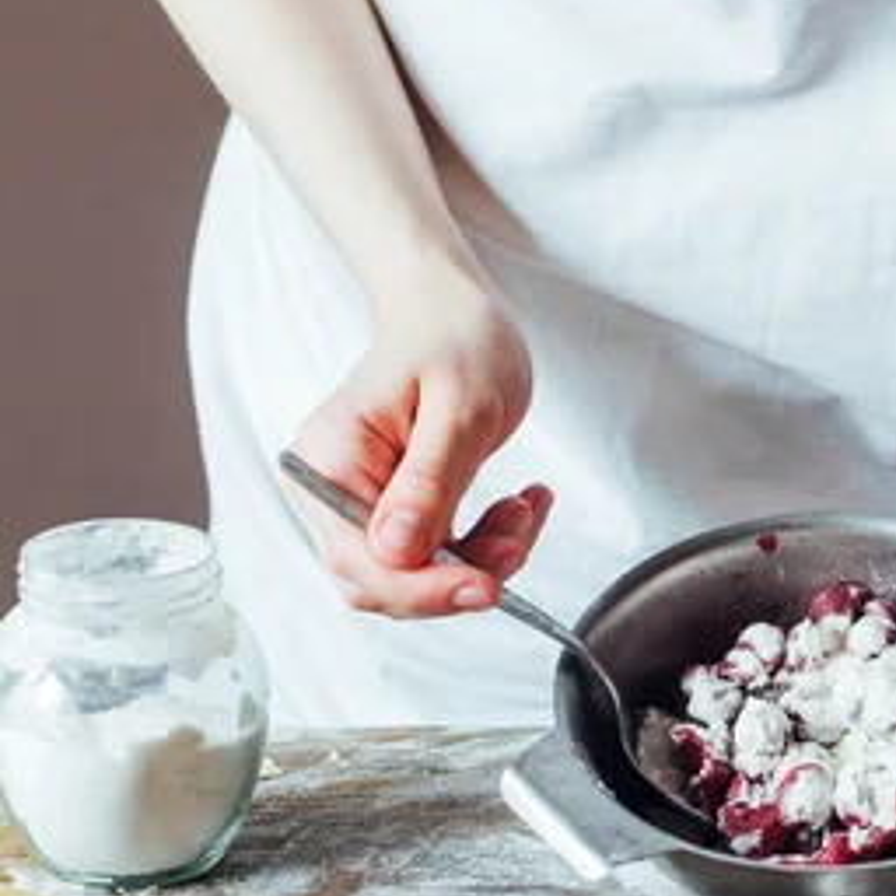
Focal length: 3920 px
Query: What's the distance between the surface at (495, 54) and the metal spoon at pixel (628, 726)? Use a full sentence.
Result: The actual distance between the surface at (495, 54) and the metal spoon at pixel (628, 726) is close to 0.8 feet.
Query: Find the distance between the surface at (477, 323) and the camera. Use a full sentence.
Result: The camera is separated from the surface at (477, 323) by 3.9 feet.
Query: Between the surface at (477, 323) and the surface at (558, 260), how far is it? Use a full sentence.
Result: The estimated distance from the surface at (477, 323) to the surface at (558, 260) is 0.3 feet.
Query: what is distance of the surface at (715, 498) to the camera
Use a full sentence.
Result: The distance between the lens and the surface at (715, 498) is 4.2 feet.
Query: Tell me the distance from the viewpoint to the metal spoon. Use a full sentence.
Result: The camera is separated from the metal spoon by 3.8 feet.
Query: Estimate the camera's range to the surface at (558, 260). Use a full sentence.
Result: Seen from the camera, the surface at (558, 260) lies at a depth of 4.2 feet.
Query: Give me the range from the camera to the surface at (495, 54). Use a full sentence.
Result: The estimated depth of the surface at (495, 54) from the camera is 4.1 feet.
